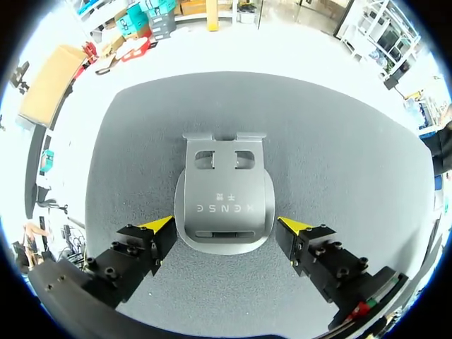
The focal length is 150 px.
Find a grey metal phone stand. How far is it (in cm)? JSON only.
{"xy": [224, 201], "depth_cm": 10.1}
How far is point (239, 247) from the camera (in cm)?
10.9
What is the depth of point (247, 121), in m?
0.134
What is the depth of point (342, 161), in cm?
12.6
